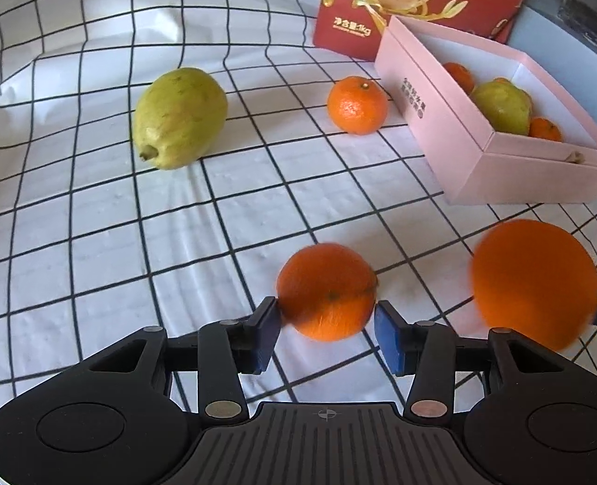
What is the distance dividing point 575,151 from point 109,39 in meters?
0.40

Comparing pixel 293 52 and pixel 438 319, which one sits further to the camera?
pixel 293 52

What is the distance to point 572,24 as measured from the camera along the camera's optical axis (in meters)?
0.34

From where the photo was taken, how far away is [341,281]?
0.13 meters

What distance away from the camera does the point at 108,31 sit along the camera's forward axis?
232mm

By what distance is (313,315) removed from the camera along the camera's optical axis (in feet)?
0.43

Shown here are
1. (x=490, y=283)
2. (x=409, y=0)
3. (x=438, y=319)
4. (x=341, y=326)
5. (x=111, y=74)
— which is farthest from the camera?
(x=409, y=0)

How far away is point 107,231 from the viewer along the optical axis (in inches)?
7.25

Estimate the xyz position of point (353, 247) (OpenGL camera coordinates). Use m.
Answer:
(0.032, -0.003, -0.201)

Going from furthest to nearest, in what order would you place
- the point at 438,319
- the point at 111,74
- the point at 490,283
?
the point at 111,74 > the point at 438,319 > the point at 490,283

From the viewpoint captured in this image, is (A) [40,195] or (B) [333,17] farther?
(B) [333,17]

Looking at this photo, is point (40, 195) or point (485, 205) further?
point (485, 205)

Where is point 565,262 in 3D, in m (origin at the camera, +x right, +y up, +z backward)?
(0.128, -0.012, -0.133)

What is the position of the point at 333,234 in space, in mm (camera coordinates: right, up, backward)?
(21, 5, -204)

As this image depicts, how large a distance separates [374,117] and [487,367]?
0.671 feet

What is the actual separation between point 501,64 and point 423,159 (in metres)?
0.22

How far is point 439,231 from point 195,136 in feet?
0.54

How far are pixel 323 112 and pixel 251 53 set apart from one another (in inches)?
4.39

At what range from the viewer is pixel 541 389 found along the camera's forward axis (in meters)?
0.06

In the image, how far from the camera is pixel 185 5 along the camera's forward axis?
24.9 centimetres

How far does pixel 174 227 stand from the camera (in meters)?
0.19

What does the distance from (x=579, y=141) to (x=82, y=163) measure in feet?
1.49

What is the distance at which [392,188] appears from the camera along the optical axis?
0.23 m
